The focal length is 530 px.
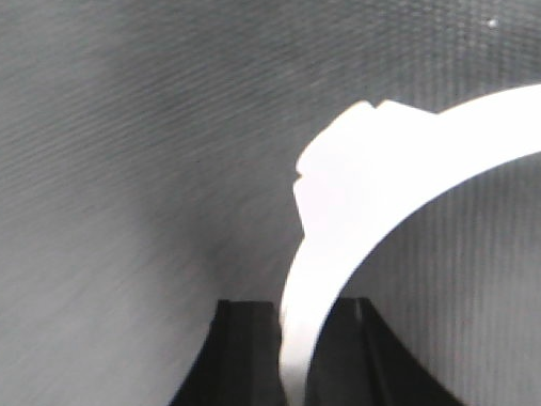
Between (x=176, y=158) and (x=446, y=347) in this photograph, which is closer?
(x=176, y=158)

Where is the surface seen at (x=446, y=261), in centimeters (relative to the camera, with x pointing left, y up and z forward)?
(-4.8, -1.6, 14.4)

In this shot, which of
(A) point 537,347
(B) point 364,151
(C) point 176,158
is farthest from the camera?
(A) point 537,347

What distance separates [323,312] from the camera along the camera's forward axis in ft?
0.324

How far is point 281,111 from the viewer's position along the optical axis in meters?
0.125

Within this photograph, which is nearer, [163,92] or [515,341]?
[163,92]

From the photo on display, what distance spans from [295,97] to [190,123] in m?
0.025

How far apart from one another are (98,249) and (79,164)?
0.90 inches

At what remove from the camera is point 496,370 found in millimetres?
155

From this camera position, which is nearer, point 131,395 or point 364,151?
point 364,151

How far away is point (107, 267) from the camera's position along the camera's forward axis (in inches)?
5.54

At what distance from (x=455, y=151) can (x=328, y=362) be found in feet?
0.150

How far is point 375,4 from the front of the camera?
0.116 metres

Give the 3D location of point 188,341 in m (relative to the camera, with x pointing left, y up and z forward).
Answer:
(0.023, -0.038, 0.148)

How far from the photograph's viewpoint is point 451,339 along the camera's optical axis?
0.501ft

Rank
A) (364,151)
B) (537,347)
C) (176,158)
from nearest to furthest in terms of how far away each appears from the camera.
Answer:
(364,151)
(176,158)
(537,347)

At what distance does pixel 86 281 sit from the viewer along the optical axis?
142 mm

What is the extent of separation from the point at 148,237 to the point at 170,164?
0.021m

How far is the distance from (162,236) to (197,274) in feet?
0.045

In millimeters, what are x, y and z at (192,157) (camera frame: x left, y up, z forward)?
(19, 11, 129)

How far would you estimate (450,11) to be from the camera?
4.54 inches

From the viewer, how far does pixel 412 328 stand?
15.3 centimetres
